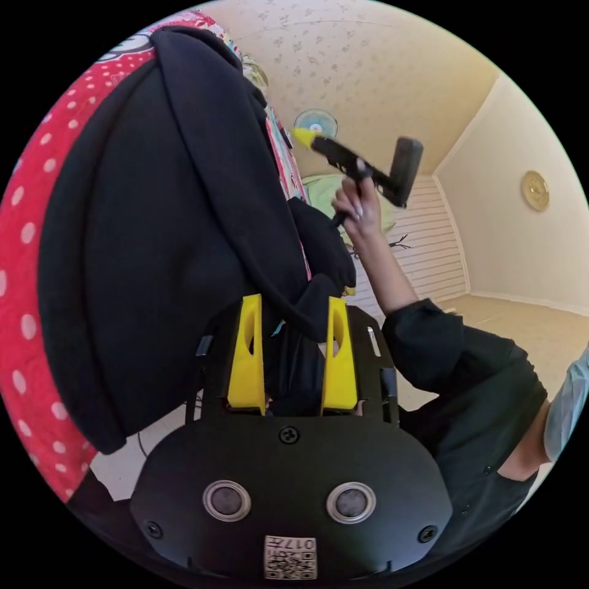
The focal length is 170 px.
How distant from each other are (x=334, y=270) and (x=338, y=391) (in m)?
0.623

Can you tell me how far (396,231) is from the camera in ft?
7.612

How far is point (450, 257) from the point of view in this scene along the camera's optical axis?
2.137m

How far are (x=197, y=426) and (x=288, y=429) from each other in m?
0.032

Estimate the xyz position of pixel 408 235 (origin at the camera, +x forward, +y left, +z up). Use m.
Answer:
(2.282, -1.752, 1.053)

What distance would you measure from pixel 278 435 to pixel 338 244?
2.409ft

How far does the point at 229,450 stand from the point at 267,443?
0.042ft

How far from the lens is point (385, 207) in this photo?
208.5 centimetres

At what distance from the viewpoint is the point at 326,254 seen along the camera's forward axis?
2.114ft

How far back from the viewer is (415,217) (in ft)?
7.263

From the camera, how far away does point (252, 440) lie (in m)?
0.044

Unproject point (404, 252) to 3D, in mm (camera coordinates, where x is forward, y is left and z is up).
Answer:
(2334, -1664, 782)

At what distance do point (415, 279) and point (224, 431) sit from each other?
9.821 ft

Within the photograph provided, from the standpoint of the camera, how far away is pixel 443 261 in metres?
2.173

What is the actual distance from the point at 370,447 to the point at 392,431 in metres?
0.010

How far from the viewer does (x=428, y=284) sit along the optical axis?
228.9 centimetres

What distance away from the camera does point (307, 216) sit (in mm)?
609

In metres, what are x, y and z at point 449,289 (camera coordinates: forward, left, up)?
(2.192, -2.514, 0.219)
